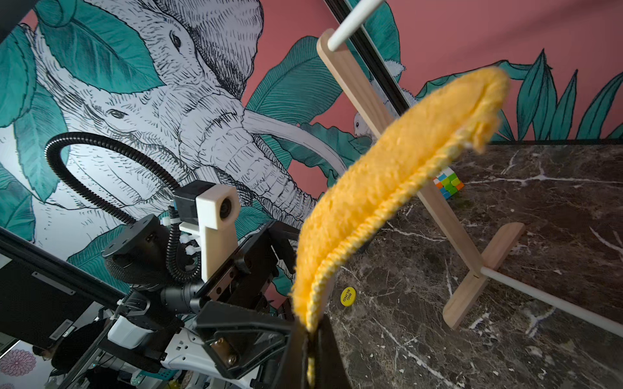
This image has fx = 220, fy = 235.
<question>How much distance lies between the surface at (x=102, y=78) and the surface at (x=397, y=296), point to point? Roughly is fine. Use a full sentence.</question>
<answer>The actual distance between the surface at (x=102, y=78) and the surface at (x=397, y=296) is close to 33 inches.</answer>
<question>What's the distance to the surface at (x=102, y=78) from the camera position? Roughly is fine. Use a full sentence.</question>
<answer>From the viewpoint of this photo, the surface at (x=102, y=78) is 21 inches away.</answer>
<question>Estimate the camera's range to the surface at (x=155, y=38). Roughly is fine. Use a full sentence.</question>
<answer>The surface at (x=155, y=38) has a depth from the camera of 21 inches.</answer>
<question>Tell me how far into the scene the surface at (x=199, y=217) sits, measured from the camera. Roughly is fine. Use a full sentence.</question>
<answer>The depth of the surface at (x=199, y=217) is 7 inches.</answer>
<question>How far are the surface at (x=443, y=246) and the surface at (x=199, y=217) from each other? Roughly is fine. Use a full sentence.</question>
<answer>The 3D distance between the surface at (x=443, y=246) and the surface at (x=199, y=217) comes to 20 inches.</answer>
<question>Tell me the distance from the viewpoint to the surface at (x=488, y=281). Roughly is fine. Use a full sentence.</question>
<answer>The range from the camera to the surface at (x=488, y=281) is 15 inches.</answer>
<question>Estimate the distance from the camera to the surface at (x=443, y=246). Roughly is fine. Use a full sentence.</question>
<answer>Seen from the camera, the surface at (x=443, y=246) lies at a depth of 20 inches.</answer>
